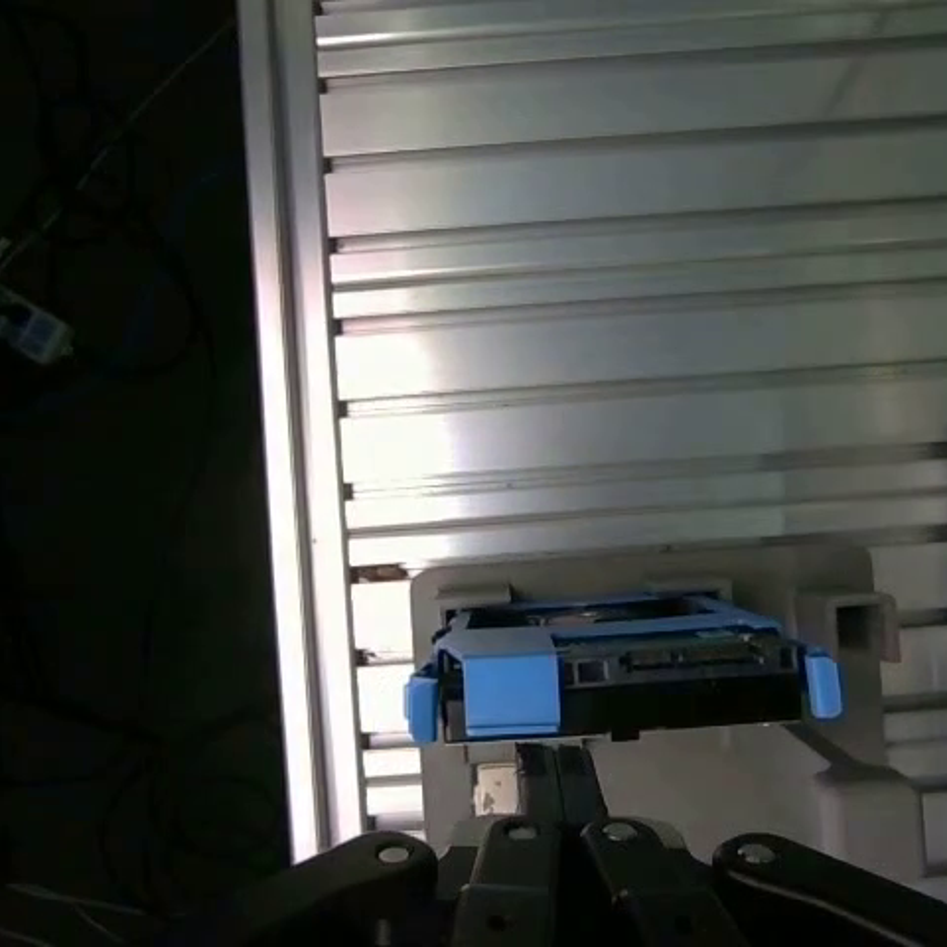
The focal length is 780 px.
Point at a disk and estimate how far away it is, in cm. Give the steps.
Pixel: (661, 663)
Endpoints: (412, 680), (829, 655)
Span in the image = √((829 - 412)² + (680 - 655)²) = 418 px
True span ≈ 11.3 cm
Distance from the camera = focal length × true span / span in the image = 780 × 11.3 / 418 = 21.1 cm
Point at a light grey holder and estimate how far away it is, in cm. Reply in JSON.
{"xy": [855, 592], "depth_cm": 33.1}
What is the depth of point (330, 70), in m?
0.38
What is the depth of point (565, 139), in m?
0.38
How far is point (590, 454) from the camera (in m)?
0.37
